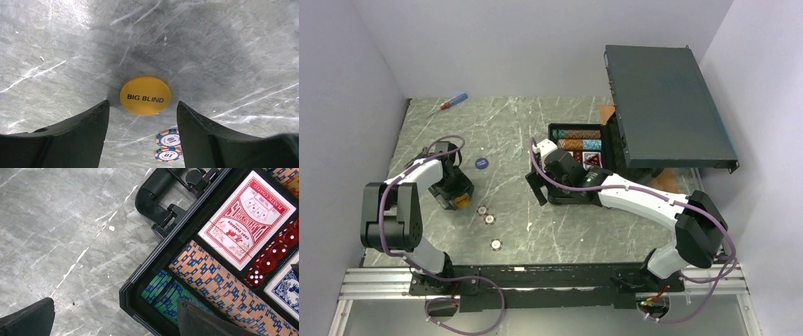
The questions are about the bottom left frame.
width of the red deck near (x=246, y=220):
9.0 cm.
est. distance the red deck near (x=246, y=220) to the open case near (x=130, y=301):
15.7 cm.
